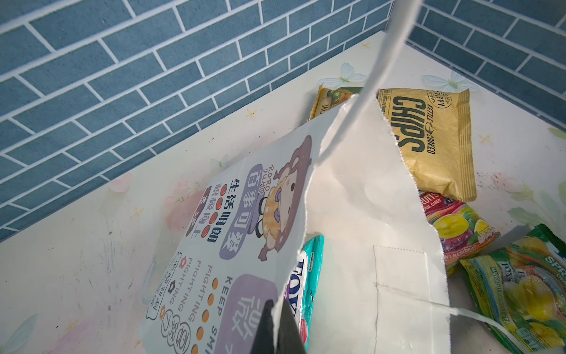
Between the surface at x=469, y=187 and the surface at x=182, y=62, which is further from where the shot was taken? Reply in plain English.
The surface at x=182, y=62 is the more distant one.
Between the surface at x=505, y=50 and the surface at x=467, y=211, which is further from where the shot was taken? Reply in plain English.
The surface at x=505, y=50 is the more distant one.
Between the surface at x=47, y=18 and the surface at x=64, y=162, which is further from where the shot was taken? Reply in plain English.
The surface at x=64, y=162 is the more distant one.
